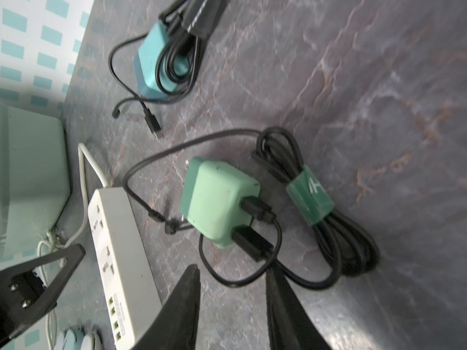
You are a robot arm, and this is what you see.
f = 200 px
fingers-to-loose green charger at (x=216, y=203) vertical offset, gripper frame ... Up 1.8 centimetres
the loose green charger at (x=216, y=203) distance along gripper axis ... 3.4 centimetres
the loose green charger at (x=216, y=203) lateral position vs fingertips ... Left 1.0 centimetres
